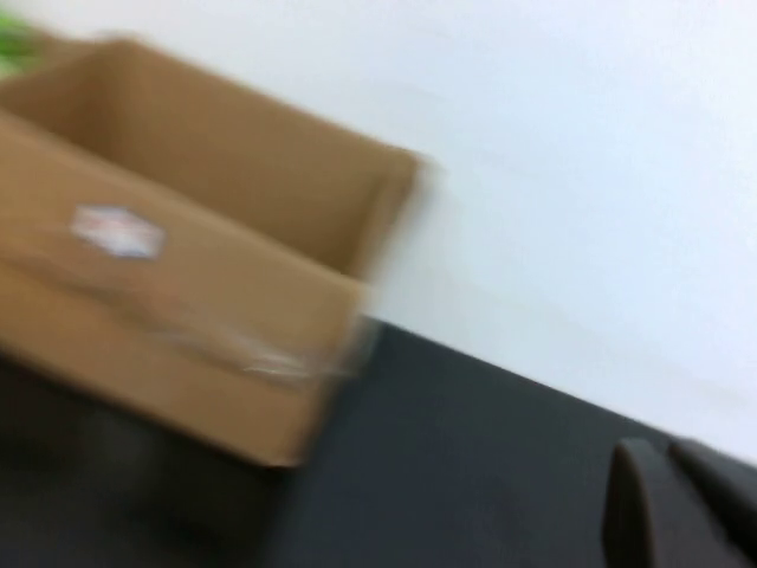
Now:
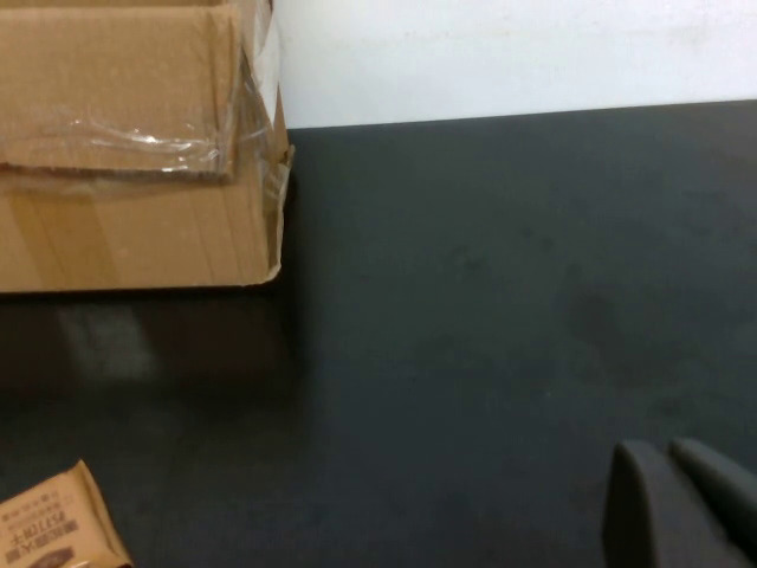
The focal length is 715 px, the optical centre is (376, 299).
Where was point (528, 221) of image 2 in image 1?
[520, 501]
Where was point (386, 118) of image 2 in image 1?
[436, 337]
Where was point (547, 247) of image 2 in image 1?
[528, 536]
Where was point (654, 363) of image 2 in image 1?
out of view
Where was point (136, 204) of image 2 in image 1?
[205, 367]
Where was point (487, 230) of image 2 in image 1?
[484, 494]
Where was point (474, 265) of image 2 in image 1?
[461, 527]
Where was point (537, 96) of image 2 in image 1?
[570, 375]
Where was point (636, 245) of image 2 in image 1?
out of view
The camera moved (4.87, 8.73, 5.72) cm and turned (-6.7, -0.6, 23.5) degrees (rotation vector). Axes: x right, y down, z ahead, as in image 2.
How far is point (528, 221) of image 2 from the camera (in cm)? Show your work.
Match in image 1: (520, 501)
Lens distortion: small
Corrected for the turn = (520, 501) rotated by (6.7, 0.6, -23.5) degrees = (575, 342)
Disparity in y = 342 - 221 = 121 px
Pixels from centre = 342 - 299 = 43 px
Depth = (focal length × move down - pixels from centre × move ahead) / disparity = (715 × 8.73 - 43 × 5.72) / 121 = (6241.95 - 245.96) / 121 = 5995.99 / 121 = 49.6 cm
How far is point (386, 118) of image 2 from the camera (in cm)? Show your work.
Match in image 1: (436, 337)
Lens distortion: small
Corrected for the turn = (436, 337) rotated by (6.7, 0.6, -23.5) degrees = (437, 227)
Disparity in y = 227 - 118 = 109 px
Pixels from centre = 227 - 299 = -72 px
Depth = (focal length × move down - pixels from centre × move ahead) / disparity = (715 × 8.73 - (-72) × 5.72) / 109 = (6241.95 - (-411.84)) / 109 = 6653.79 / 109 = 61.0 cm
